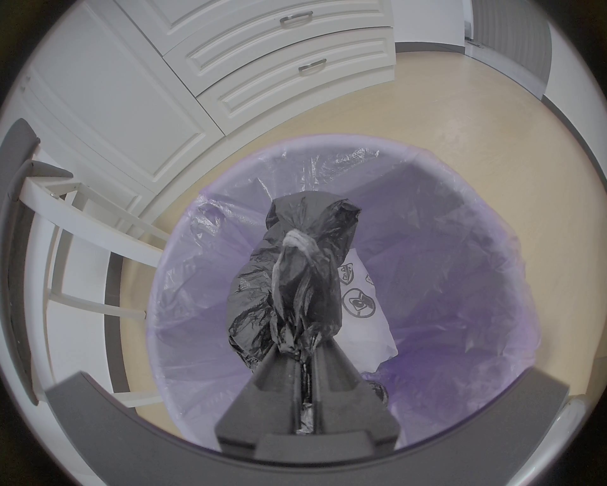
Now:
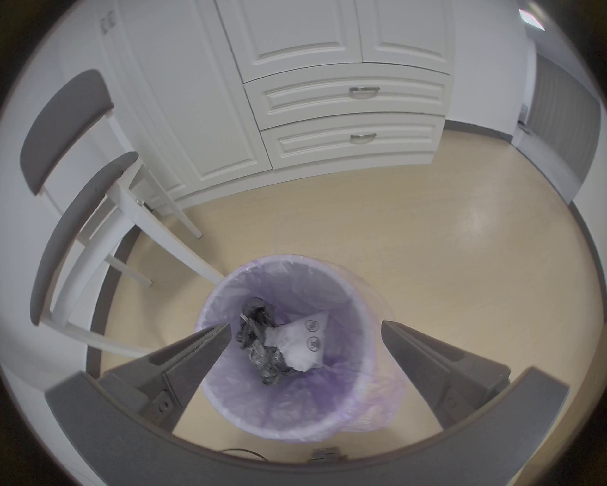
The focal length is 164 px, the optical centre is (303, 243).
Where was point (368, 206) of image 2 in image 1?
[346, 131]
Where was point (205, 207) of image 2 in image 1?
[170, 210]
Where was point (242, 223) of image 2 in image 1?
hidden
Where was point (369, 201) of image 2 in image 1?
[345, 126]
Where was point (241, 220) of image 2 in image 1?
hidden
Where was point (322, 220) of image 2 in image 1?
hidden
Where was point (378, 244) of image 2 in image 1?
hidden
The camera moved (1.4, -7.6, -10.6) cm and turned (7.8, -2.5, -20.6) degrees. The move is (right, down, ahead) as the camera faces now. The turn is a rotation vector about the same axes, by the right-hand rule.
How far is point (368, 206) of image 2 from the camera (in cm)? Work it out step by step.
In image 1: (346, 131)
Lens distortion: too large to triangulate
Depth: about 57.7 cm
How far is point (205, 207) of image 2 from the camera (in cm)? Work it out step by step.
In image 1: (170, 210)
Lens distortion: too large to triangulate
Depth: about 78.0 cm
